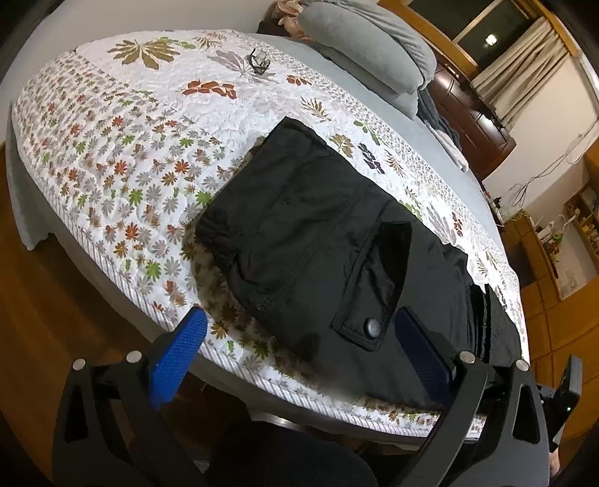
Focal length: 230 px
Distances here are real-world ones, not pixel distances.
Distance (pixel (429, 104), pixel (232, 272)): 164 cm.
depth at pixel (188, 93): 21 cm.
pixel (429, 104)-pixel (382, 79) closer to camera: Pixel (382, 79).
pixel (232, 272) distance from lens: 14 cm.
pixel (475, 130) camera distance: 138 cm.
